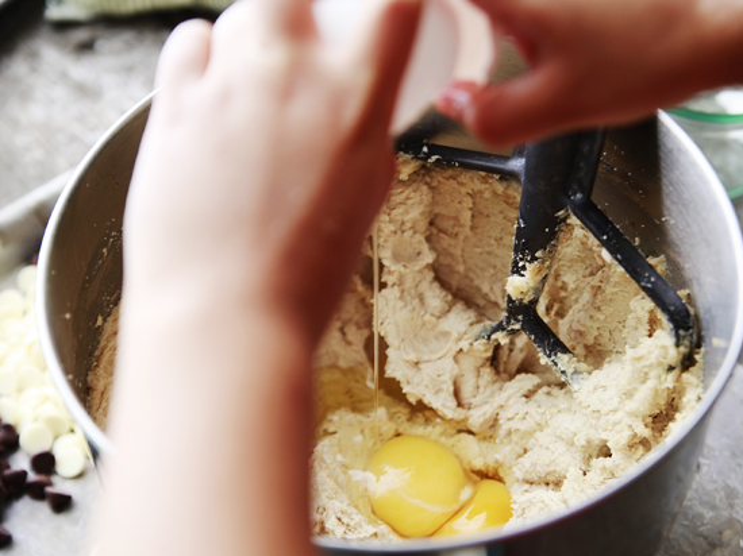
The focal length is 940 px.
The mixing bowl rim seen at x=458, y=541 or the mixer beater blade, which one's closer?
the mixing bowl rim
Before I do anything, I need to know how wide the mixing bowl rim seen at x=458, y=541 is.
18.3 cm
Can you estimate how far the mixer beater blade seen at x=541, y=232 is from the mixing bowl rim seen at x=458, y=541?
14.3 cm
